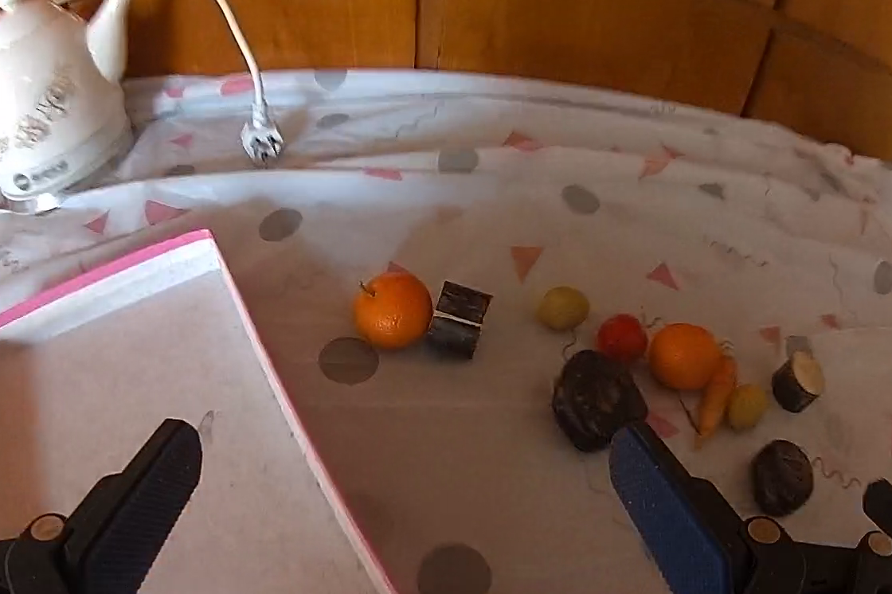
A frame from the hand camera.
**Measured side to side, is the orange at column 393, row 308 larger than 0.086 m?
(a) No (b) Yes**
(a) No

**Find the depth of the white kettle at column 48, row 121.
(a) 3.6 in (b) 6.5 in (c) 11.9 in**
(c) 11.9 in

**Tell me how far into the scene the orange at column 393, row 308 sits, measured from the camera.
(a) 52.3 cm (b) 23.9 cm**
(b) 23.9 cm

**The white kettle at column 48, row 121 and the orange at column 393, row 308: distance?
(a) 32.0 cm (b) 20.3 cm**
(a) 32.0 cm

